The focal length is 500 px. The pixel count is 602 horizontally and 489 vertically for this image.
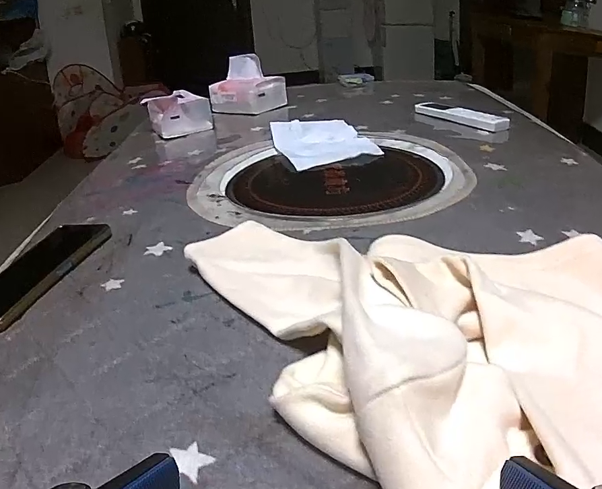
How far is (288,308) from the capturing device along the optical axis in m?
0.311

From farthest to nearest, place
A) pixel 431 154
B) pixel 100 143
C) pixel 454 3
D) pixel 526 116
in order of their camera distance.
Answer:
1. pixel 454 3
2. pixel 100 143
3. pixel 526 116
4. pixel 431 154

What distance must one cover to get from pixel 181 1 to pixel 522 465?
4999 millimetres

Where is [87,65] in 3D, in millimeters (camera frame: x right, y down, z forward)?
(-1748, -1533, 3704)

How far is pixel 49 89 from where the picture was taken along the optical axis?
366.0 centimetres

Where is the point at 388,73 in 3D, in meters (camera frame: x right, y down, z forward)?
(0.752, -1.570, 4.331)

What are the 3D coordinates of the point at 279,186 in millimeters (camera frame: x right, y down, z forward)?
(-23, -63, 541)

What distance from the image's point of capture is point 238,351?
0.955ft

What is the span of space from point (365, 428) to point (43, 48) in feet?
14.366

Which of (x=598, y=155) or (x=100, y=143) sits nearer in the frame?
(x=598, y=155)

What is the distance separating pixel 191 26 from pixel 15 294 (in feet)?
15.239

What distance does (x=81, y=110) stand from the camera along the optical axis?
3.708 meters

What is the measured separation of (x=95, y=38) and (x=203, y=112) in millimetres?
3586

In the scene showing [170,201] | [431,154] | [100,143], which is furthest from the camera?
[100,143]

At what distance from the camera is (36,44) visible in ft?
11.445

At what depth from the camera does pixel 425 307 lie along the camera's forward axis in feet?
0.832

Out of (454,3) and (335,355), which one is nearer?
(335,355)

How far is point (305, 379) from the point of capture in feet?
0.812

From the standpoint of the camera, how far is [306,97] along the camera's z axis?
0.949 meters

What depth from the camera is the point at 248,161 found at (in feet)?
2.065

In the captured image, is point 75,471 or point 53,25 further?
point 53,25

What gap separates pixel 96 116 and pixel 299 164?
3.396 meters

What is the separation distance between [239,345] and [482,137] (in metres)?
0.501
